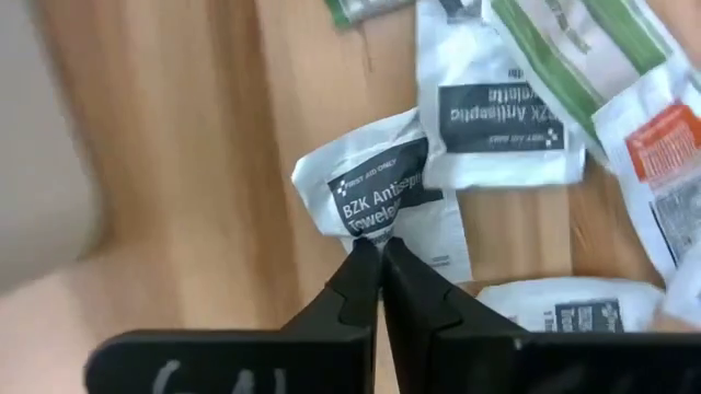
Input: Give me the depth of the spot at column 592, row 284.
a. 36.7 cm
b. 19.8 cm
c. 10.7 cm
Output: c
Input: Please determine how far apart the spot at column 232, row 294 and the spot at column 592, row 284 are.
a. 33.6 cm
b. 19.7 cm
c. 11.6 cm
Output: c
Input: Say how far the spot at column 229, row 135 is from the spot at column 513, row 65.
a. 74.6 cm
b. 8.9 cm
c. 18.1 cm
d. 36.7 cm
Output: b
